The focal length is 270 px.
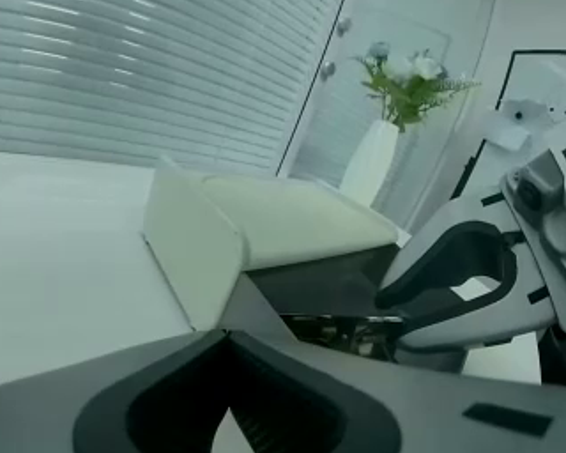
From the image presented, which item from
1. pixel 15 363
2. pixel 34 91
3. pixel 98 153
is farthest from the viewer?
pixel 98 153

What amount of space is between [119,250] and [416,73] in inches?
19.56

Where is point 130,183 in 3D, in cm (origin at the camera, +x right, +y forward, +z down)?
(-21.5, 33.4, -6.0)

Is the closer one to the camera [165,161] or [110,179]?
[165,161]

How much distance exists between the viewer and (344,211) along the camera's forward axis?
320mm

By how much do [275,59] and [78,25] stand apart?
0.356 m

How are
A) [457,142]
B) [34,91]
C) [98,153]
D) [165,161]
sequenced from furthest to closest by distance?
[457,142] → [98,153] → [34,91] → [165,161]

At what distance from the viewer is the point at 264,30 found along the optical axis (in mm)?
424

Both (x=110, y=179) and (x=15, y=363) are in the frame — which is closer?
(x=15, y=363)

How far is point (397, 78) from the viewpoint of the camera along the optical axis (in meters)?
0.420

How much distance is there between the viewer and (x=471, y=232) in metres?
0.164

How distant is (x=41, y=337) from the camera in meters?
0.112

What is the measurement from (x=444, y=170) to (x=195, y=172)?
1.526 metres

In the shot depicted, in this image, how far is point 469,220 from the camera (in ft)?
0.541

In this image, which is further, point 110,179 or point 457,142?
point 457,142

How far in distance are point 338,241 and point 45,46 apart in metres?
0.441

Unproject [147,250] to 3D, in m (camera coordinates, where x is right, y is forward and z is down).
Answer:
(-0.124, 0.226, 0.024)

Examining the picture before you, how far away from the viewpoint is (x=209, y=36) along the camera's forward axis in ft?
1.213

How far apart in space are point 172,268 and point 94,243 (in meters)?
0.084

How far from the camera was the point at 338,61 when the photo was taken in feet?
1.834

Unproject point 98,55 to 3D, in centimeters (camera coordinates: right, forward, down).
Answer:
(-25.7, 27.8, -24.6)

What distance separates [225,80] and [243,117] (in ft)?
0.277

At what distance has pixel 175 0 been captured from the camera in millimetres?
304
